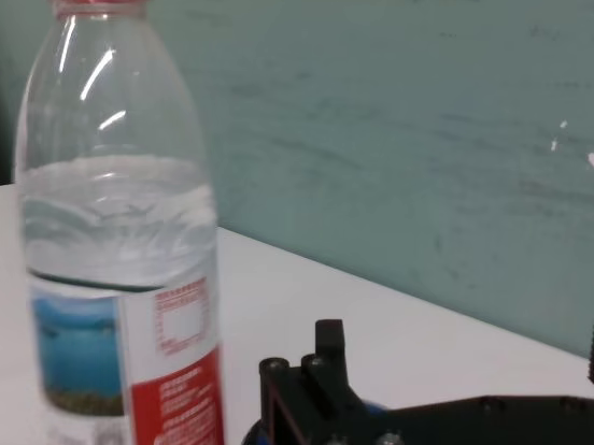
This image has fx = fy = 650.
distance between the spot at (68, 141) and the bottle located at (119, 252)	3.6 cm
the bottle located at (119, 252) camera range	20.0 cm
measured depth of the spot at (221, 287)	53.0 cm
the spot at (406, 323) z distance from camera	46.0 cm
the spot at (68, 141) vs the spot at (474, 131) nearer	the spot at (68, 141)
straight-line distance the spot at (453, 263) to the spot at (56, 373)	32.5 cm
